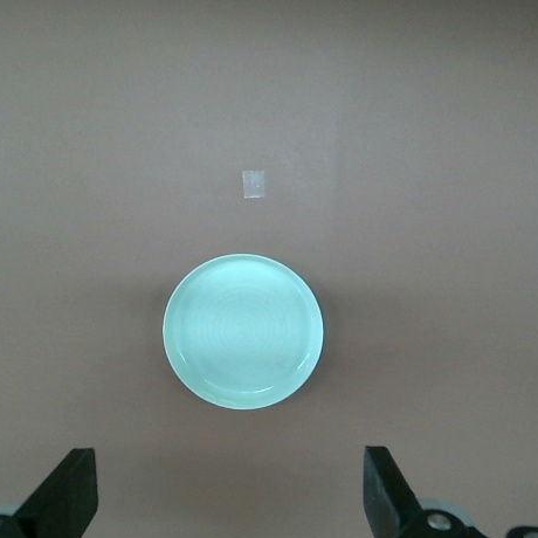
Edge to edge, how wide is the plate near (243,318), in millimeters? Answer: 185 mm
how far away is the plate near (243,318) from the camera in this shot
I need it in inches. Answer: 21.1 in
